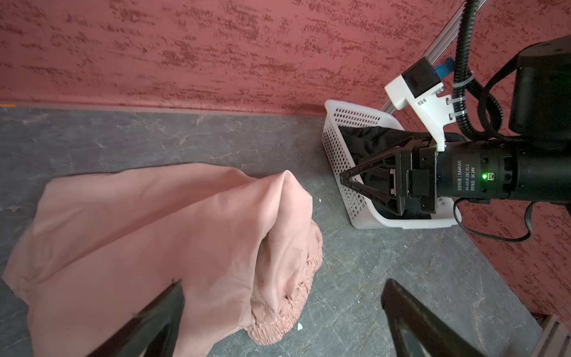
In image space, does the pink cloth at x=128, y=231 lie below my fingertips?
no
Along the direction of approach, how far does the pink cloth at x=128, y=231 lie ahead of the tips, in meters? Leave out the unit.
0.172
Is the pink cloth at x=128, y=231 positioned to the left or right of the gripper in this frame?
left
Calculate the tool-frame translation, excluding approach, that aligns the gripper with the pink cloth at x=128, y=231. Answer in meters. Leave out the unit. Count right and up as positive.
[-0.226, -0.112]
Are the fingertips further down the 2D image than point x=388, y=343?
no
